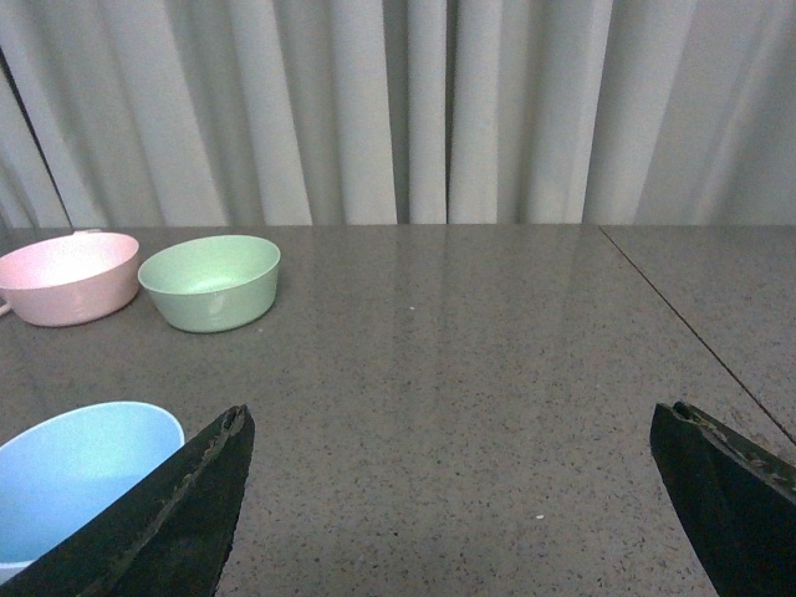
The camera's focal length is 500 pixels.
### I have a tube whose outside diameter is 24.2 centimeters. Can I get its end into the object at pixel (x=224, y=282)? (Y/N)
N

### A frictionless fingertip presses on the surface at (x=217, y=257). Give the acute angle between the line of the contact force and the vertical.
74°

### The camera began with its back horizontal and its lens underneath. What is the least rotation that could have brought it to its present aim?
61°

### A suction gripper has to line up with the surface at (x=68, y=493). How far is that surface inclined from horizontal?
74°

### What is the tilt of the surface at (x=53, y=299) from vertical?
14°

